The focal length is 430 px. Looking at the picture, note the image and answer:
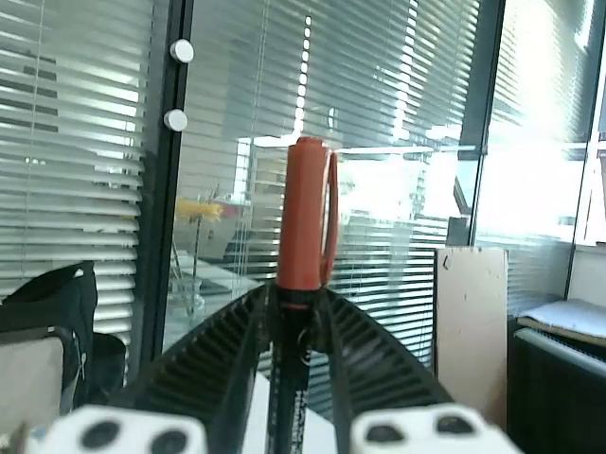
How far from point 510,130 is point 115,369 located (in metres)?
1.200

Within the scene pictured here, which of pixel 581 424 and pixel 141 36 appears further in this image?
pixel 141 36

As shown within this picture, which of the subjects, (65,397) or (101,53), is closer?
(65,397)

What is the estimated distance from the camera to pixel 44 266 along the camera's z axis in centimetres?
57.2

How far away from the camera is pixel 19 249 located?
54.9cm

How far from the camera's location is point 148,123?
0.629m

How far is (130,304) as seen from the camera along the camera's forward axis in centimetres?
64.7

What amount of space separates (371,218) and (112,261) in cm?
54.0

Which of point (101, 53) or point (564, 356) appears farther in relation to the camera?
point (101, 53)

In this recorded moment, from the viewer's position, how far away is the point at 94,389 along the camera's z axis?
439mm

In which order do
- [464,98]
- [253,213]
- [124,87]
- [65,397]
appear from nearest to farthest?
1. [65,397]
2. [124,87]
3. [253,213]
4. [464,98]

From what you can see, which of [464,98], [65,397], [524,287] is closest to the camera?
[65,397]

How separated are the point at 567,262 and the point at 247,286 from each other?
1.391 meters

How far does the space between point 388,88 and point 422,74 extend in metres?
0.125

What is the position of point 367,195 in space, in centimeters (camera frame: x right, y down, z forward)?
(12.0, -7.1, 93.7)

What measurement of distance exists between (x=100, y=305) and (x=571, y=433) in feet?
2.111

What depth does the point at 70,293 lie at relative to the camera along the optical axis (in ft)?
1.445

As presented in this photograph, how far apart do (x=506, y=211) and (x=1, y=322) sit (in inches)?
49.45

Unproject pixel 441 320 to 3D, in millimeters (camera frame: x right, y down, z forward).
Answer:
(306, 221, 1018)

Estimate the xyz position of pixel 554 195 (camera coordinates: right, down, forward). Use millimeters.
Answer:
(840, -112, 1493)

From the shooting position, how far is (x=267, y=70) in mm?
740

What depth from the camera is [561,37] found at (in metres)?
1.394

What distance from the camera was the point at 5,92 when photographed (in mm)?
517
